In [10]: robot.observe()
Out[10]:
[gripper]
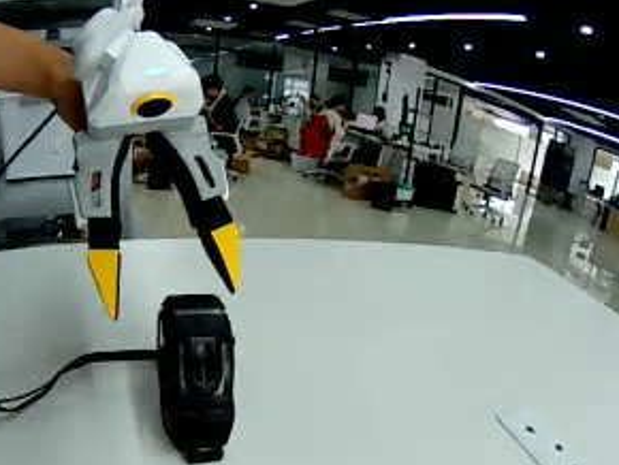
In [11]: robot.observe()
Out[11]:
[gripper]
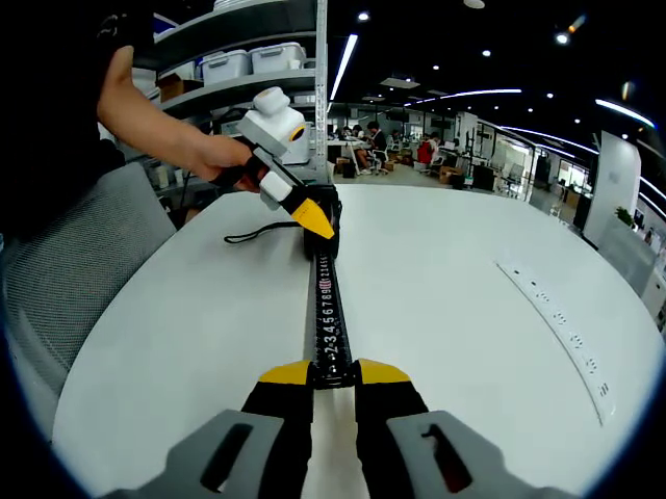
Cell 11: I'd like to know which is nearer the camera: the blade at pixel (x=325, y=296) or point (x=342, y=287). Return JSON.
{"value": "blade at pixel (x=325, y=296)"}
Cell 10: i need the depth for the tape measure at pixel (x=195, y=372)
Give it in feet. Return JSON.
{"value_ft": 0.8}
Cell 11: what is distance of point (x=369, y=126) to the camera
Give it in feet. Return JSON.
{"value_ft": 13.2}
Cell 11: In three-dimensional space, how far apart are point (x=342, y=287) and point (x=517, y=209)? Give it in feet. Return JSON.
{"value_ft": 2.4}
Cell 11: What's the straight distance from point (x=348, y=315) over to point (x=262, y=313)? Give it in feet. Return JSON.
{"value_ft": 0.3}
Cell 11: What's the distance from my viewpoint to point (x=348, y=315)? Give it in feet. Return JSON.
{"value_ft": 0.7}
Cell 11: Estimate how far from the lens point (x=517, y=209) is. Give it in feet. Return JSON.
{"value_ft": 1.9}
